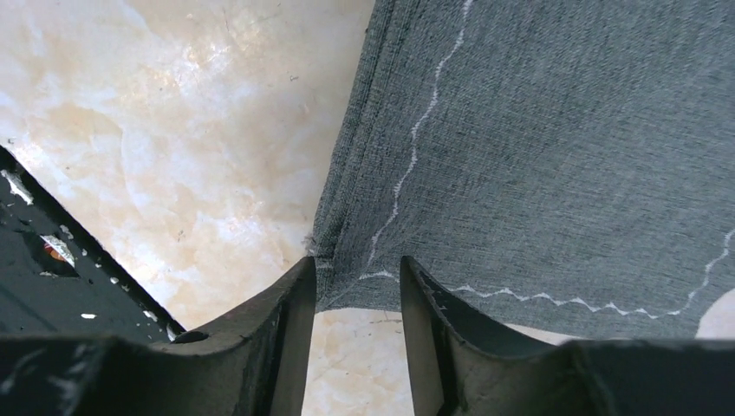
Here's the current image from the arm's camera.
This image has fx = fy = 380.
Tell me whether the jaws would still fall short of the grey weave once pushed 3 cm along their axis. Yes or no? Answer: yes
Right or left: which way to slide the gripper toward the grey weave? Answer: right
